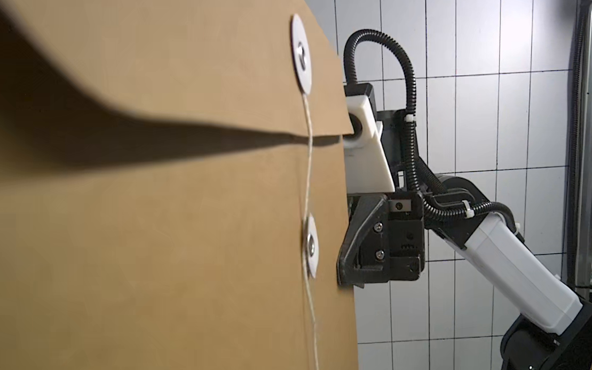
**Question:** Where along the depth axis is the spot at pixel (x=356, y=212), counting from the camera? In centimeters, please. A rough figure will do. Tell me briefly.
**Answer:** The camera sees the spot at pixel (x=356, y=212) at a depth of 26 centimeters.

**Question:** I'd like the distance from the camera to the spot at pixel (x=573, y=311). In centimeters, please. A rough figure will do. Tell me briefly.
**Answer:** Measured from the camera, the spot at pixel (x=573, y=311) is 37 centimeters away.

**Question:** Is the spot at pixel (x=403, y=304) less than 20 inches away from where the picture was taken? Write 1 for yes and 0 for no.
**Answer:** 0

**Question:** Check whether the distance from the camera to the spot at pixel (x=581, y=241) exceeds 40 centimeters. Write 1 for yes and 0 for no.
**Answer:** 1

